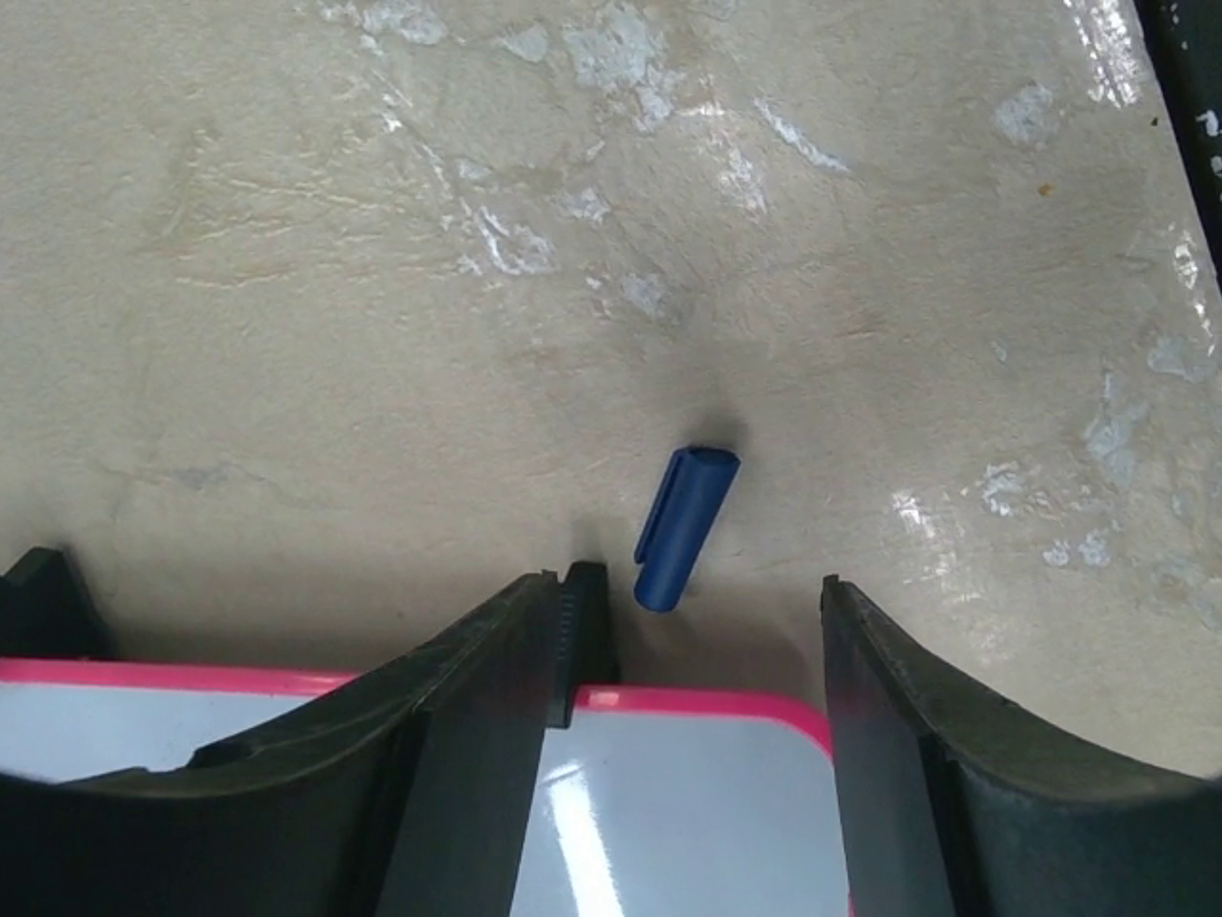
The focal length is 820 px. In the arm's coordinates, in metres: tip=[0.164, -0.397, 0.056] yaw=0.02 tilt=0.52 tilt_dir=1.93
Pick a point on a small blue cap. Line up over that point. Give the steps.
Small blue cap: pixel (703, 467)
Spot straight below the gripper: (724, 517)
Offset right in the picture ~ -0.004 m
Offset up in the picture ~ 0.013 m
Picture right, in the arm's axes = (cos(yaw), sin(yaw)) = (cos(0.02), sin(0.02)) = (1.000, 0.020)
Picture up, in the arm's axes = (-sin(yaw), cos(yaw)) = (-0.020, 1.000)
Move = offset right * picture right + offset up * picture up = -0.004 * (1.000, 0.020) + 0.013 * (-0.020, 1.000) = (-0.004, 0.013) m
Goal = tip + move = (0.164, -0.397) + (-0.004, 0.013) = (0.160, -0.384) m
Length of the move = sqrt((-0.004)**2 + 0.013**2) = 0.014 m
Lined up before the move (within 0.02 m)? 0.014 < 0.02, so yes
